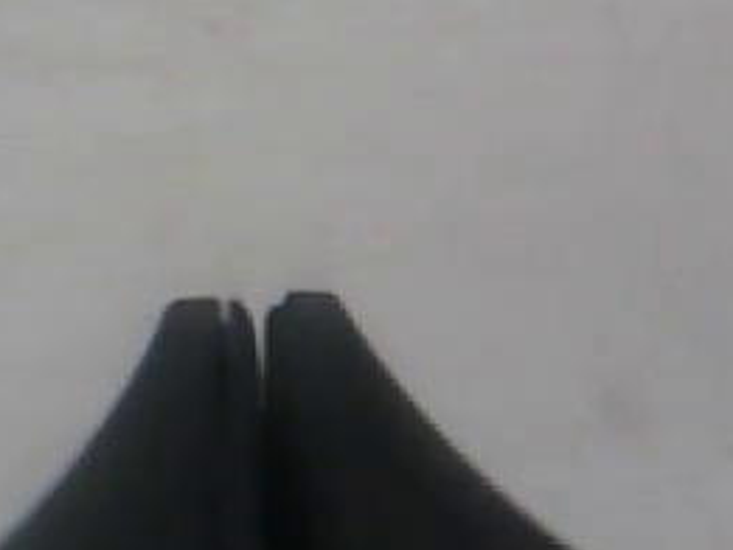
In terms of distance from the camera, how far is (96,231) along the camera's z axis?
16.61 inches

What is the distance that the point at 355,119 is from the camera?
1.506 ft

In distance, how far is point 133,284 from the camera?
0.42 metres

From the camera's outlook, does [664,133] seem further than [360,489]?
Yes

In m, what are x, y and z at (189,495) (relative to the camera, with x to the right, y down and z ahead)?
(-0.011, 0.013, 0.085)

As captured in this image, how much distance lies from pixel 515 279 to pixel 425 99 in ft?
0.23

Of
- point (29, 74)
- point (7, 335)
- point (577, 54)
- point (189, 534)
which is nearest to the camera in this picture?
point (189, 534)

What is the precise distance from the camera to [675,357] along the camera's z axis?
0.44m

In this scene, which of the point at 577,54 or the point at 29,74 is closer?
the point at 29,74

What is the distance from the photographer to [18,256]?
1.358ft

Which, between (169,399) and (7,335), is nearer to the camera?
(169,399)

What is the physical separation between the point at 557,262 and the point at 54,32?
0.598ft

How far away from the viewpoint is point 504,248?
1.457 ft

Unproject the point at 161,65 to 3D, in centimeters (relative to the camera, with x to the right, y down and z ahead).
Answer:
(-6.9, -7.0, 45.7)

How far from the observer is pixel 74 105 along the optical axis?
0.44 metres

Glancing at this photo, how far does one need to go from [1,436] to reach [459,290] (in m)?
0.14

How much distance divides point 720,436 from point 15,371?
0.674 feet

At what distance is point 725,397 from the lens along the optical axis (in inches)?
17.01

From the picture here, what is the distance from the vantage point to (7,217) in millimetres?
419

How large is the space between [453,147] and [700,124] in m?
0.09

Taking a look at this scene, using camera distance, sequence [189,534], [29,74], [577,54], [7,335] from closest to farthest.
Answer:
[189,534] → [7,335] → [29,74] → [577,54]

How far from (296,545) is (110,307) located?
32.6cm

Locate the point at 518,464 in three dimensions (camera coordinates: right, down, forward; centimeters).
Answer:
(4.2, 5.3, 41.0)
